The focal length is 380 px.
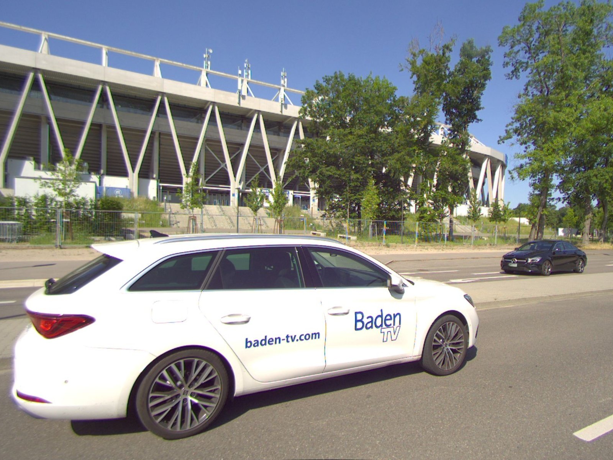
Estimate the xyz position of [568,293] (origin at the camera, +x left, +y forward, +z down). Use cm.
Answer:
(-662, 911, 153)

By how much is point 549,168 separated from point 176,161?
67.3 m

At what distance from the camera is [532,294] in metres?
8.57

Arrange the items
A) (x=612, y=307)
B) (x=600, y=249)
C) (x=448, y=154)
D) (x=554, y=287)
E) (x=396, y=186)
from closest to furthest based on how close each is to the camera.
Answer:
1. (x=612, y=307)
2. (x=554, y=287)
3. (x=600, y=249)
4. (x=448, y=154)
5. (x=396, y=186)

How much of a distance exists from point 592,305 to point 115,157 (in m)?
79.9

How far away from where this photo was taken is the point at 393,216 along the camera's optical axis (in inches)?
1989

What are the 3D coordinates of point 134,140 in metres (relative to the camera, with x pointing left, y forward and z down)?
(31.16, 70.93, -15.68)

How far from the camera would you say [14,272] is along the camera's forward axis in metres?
2.65

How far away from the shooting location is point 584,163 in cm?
3887

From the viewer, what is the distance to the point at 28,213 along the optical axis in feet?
81.7

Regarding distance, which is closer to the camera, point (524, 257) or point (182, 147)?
point (524, 257)

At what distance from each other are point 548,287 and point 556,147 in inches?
1014

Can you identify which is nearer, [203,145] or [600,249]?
[600,249]

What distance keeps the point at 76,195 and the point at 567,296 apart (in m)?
28.8

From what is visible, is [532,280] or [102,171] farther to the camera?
[102,171]

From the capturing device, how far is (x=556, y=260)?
15.1 m

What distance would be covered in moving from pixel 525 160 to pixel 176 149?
50.9m

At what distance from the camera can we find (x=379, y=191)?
146ft

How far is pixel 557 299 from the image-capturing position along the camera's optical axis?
8204 mm

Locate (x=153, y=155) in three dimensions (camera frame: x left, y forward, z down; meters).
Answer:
(26.99, 69.13, -12.70)

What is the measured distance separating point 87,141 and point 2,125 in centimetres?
1129

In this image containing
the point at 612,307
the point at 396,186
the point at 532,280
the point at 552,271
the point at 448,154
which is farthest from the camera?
the point at 396,186

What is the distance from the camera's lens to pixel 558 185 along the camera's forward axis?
41.3 metres
